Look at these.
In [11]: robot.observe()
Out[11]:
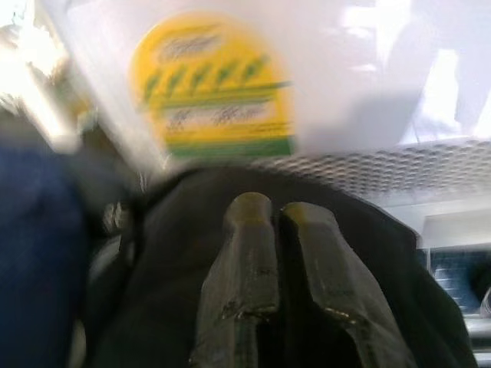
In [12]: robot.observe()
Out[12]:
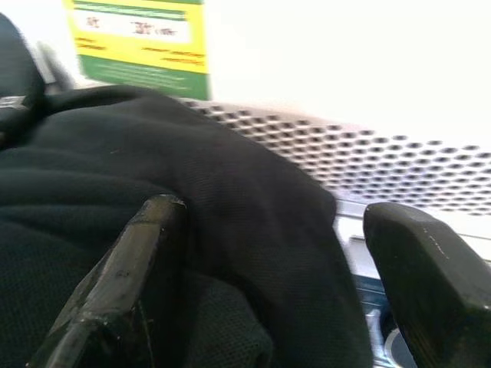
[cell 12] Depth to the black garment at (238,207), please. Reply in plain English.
Somewhere near 9 cm.
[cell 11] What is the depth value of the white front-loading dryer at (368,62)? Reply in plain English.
13 cm, roughly.
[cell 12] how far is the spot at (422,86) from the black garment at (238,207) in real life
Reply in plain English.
The distance is about 8 cm.
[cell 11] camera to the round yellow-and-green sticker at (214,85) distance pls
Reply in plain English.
The round yellow-and-green sticker at (214,85) sits about 14 cm away.
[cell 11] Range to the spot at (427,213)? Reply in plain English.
The depth is 20 cm.
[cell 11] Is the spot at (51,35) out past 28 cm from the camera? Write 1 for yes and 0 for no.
0
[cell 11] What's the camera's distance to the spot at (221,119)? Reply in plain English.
Roughly 15 cm from the viewpoint.
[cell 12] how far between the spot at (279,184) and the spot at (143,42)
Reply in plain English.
Approximately 9 cm.
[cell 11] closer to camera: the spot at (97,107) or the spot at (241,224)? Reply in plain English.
Closer: the spot at (241,224)
